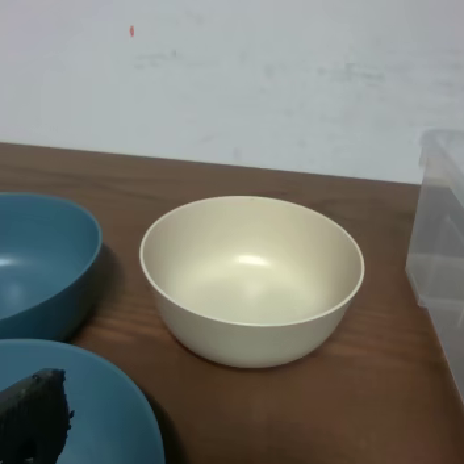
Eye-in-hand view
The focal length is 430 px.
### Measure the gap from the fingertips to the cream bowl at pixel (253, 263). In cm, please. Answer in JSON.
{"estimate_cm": 29.5}

